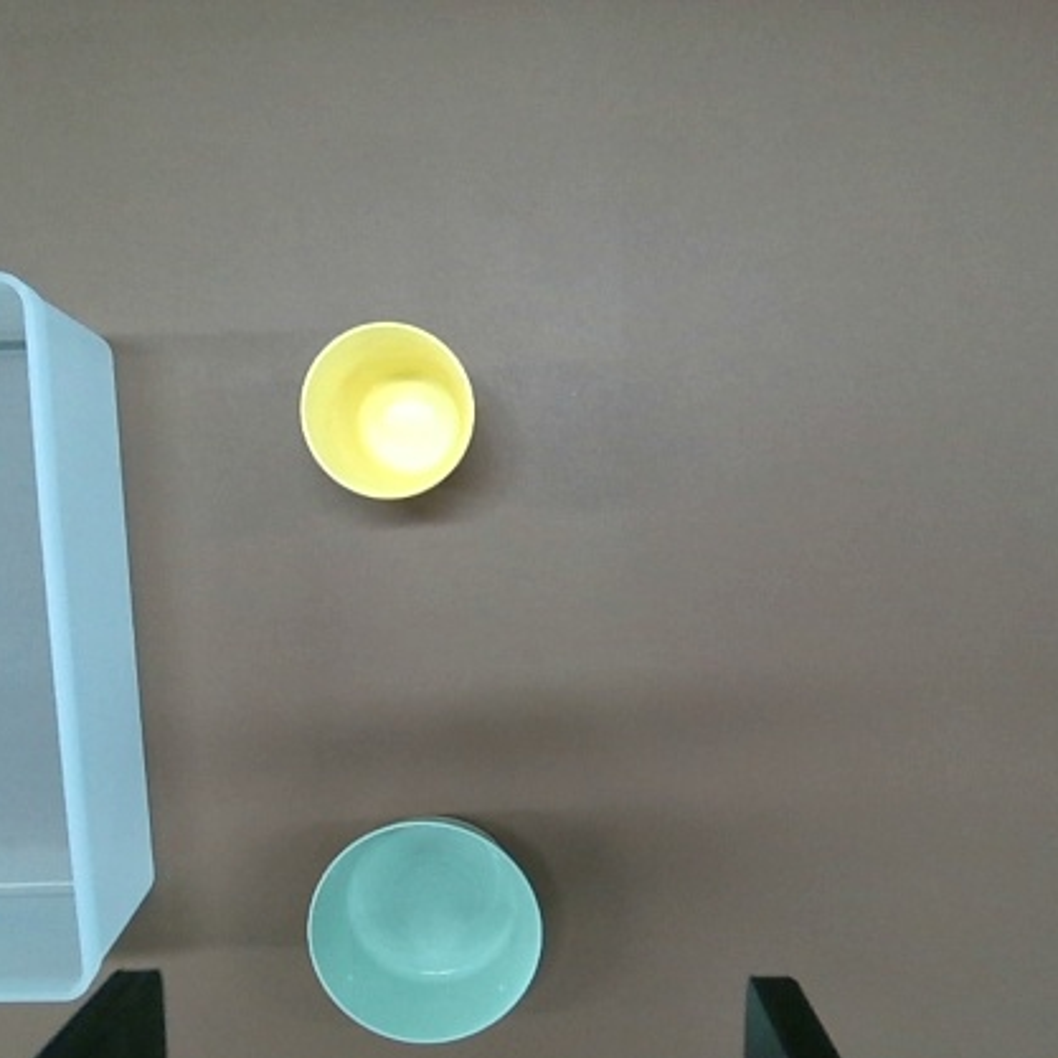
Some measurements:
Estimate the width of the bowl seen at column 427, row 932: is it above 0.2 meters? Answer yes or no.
no

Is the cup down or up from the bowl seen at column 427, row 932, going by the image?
up

